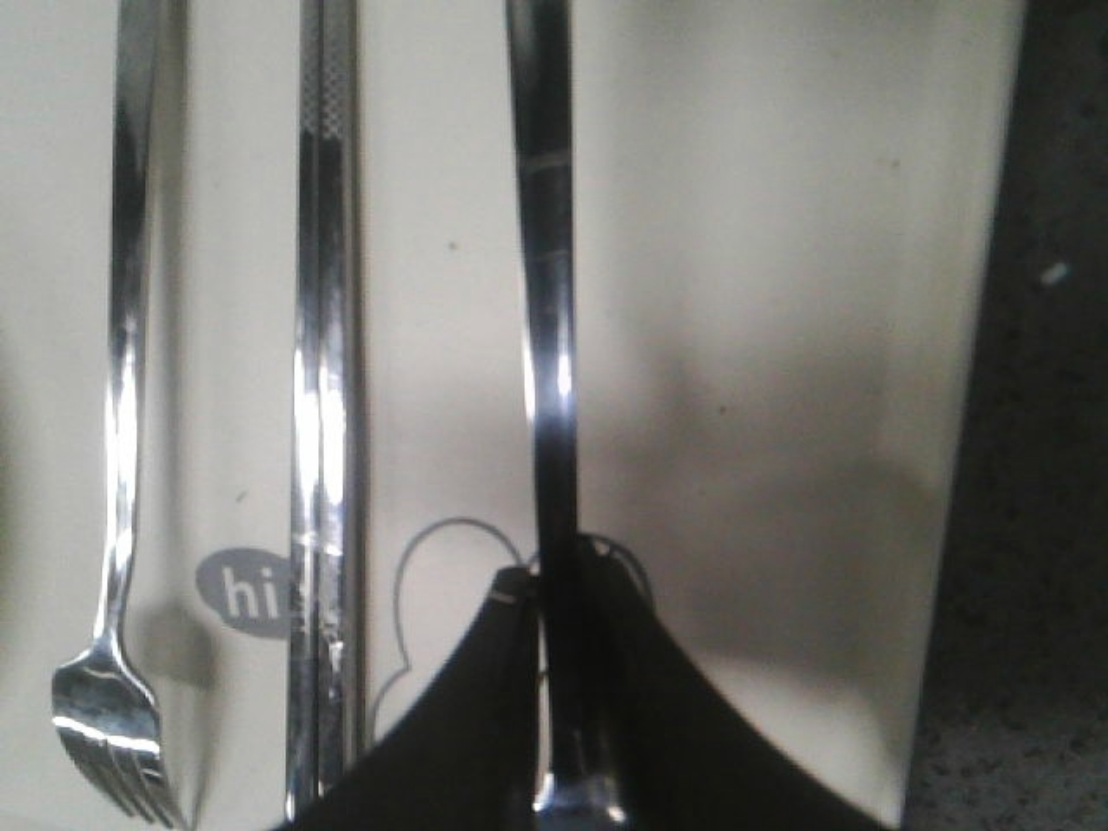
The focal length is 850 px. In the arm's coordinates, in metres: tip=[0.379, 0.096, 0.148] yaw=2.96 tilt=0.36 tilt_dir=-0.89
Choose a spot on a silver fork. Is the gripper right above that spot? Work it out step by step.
Silver fork: pixel (106, 708)
Spot straight below the gripper: (570, 629)
Offset right in the picture ≈ -0.094 m
Offset up in the picture ≈ -0.030 m
Picture right, in the arm's axes = (cos(yaw), sin(yaw)) = (cos(2.96), sin(2.96)) = (-0.984, 0.181)
Picture up, in the arm's axes = (-sin(yaw), cos(yaw)) = (-0.181, -0.984)
Move = offset right · picture right + offset up · picture up = -0.094 · (-0.984, 0.181) + (-0.030) · (-0.181, -0.984) = (0.098, 0.013) m
New position = tip + move = (0.379, 0.096) + (0.098, 0.013) = (0.477, 0.109) m
Distance to move = √(0.098² + 0.013²) = 0.099 m
Lined up (within 0.02 m)? 0.099 ≥ 0.02, so no
